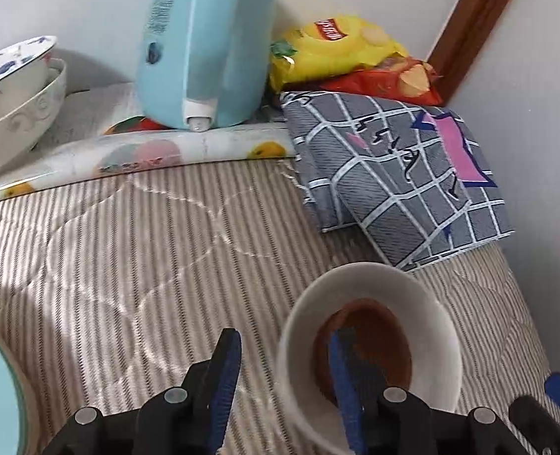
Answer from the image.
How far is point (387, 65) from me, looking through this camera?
~32.6 cm

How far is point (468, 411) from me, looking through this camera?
~19.6 cm

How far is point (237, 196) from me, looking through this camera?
~27.1 cm

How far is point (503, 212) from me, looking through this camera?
~30.9 cm

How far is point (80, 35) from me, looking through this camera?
~27.2 cm

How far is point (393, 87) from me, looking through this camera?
~32.2 cm

